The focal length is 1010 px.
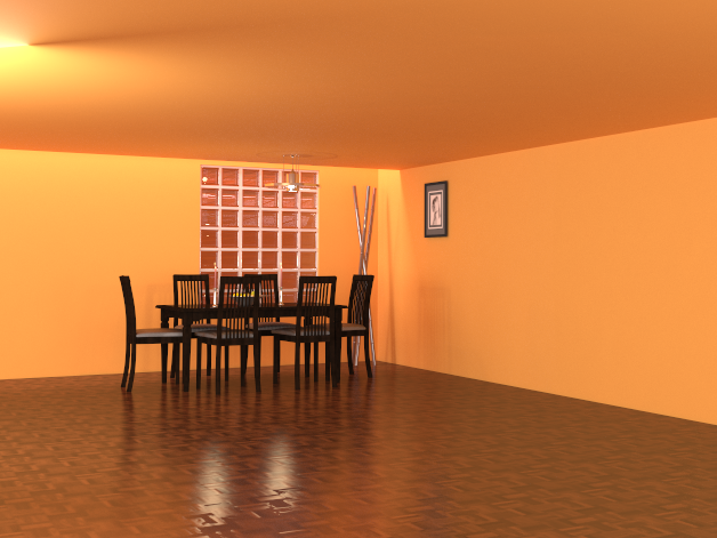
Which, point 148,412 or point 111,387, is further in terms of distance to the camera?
point 111,387

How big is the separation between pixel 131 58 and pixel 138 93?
0.85m

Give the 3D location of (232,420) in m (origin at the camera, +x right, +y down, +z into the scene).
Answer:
(-0.71, 0.86, 5.82)

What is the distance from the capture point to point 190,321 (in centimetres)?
712

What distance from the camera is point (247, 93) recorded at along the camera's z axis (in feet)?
16.1

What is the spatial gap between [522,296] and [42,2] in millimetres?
4663

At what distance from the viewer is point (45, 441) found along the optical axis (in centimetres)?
521

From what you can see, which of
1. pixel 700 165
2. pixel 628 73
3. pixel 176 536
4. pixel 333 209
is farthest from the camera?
pixel 333 209

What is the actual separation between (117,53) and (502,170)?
3.99 m

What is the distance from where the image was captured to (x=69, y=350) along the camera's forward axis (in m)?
8.15

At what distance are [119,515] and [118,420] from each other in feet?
7.33

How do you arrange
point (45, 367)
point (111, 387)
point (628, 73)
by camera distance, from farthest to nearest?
point (45, 367), point (111, 387), point (628, 73)

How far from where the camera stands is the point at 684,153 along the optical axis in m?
5.75

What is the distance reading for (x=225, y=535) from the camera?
341 cm

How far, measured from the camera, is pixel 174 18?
3.42m

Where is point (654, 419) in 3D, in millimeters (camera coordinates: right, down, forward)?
(1700, 865, 5747)

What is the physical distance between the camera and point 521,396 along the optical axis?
6761 mm

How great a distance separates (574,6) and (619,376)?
3.60m

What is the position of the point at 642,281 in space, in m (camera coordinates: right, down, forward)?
(1.73, 0.08, 6.08)

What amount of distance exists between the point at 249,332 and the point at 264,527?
12.0ft

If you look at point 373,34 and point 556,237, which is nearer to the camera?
point 373,34

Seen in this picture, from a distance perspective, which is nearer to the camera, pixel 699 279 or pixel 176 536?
pixel 176 536

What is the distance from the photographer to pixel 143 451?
491cm
